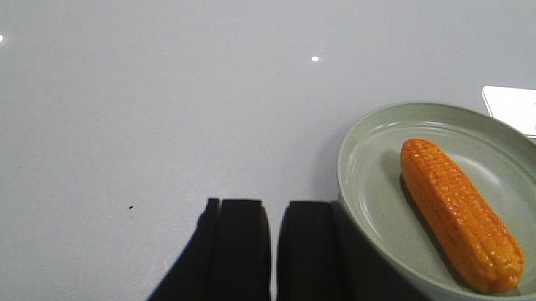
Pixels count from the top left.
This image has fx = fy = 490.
The corn seen at 459,214 measures 5 cm across.
A ruler laid along the corn seen at 459,214 would read about 13 cm.
Measured in 3D, the distance from the corn seen at 459,214 to the plate seen at 374,193 is 7 cm.
